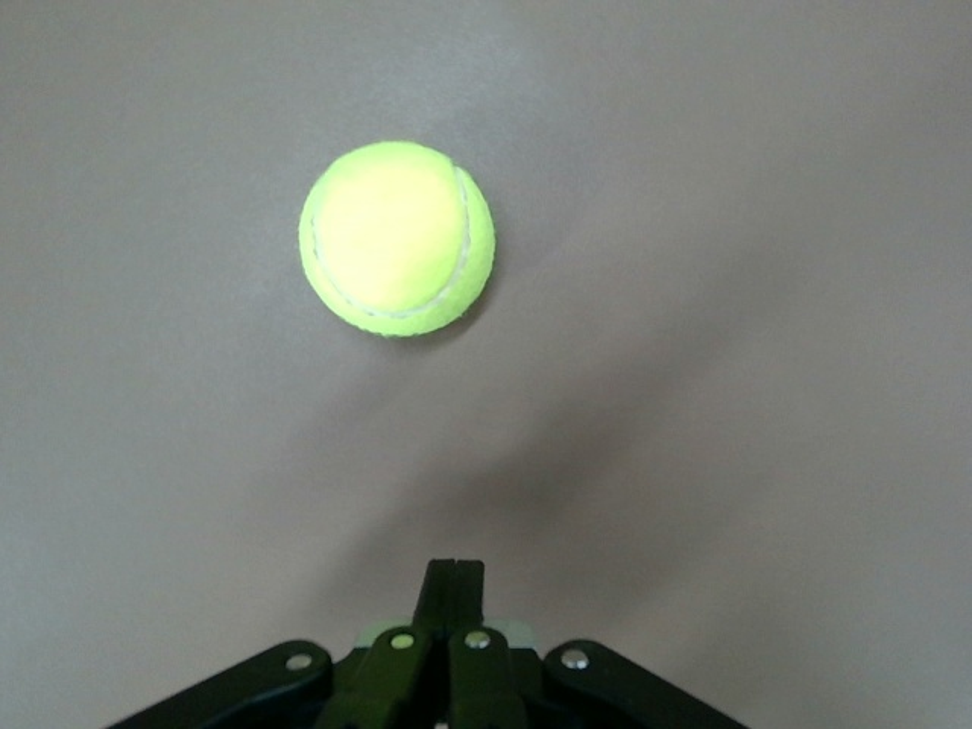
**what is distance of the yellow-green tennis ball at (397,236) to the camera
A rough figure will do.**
Approximately 0.18 m.

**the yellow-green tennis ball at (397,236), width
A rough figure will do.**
0.06 m, roughly.

